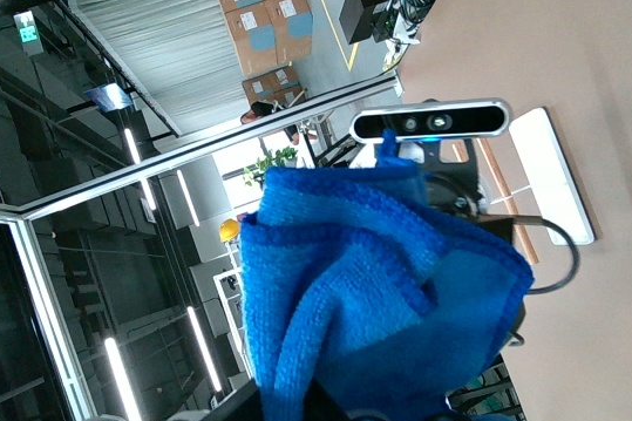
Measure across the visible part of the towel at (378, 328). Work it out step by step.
Real size ≈ 8.4 cm
Endpoints: (247, 340), (515, 316)
Size in pixels = √((515 - 247)² + (340 - 316)²) = 269 px
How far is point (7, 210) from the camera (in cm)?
144.9
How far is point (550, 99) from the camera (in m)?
0.706
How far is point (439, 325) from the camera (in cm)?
13.8
